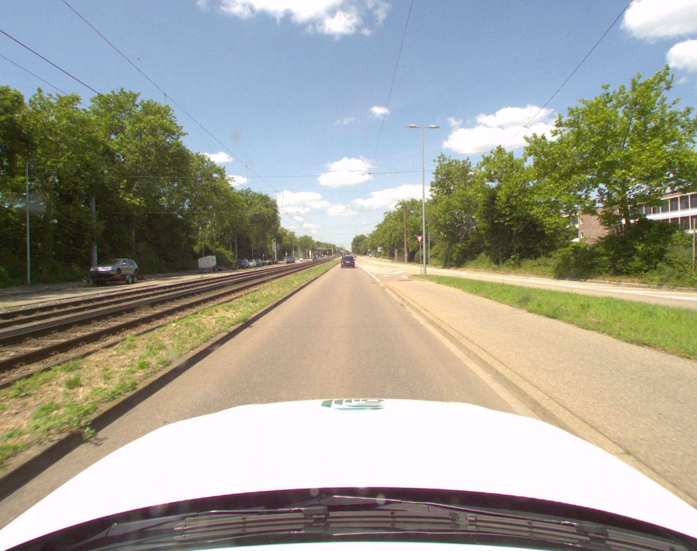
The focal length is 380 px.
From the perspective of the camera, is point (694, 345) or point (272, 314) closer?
point (694, 345)

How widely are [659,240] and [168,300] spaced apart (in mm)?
25502

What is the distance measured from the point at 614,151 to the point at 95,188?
1521 inches

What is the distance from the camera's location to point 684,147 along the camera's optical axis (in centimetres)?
1954

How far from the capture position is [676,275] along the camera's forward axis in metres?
19.3

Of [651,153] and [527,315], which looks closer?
[527,315]

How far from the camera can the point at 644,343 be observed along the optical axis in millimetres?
5246

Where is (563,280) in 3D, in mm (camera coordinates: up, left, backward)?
(-287, -14050, -25312)

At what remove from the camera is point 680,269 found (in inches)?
750

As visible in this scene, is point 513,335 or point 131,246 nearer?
point 513,335

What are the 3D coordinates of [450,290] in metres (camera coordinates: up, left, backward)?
(-0.52, -3.53, -13.44)

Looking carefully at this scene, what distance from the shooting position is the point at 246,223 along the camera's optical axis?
76.9 m

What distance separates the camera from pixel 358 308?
11010 mm

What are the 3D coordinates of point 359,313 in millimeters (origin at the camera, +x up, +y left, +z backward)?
(-962, -300, -10219)

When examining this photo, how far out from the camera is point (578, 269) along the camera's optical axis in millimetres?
25921

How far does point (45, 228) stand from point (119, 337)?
29.1 metres

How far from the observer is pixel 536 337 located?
236 inches

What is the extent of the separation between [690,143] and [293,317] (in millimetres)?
24580

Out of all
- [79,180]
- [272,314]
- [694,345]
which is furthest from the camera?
[79,180]

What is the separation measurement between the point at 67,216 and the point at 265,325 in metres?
35.2

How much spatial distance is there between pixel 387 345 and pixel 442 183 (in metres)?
42.4

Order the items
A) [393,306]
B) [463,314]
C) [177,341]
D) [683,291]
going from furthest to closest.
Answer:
[683,291]
[393,306]
[463,314]
[177,341]

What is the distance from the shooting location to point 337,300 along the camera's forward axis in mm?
12941
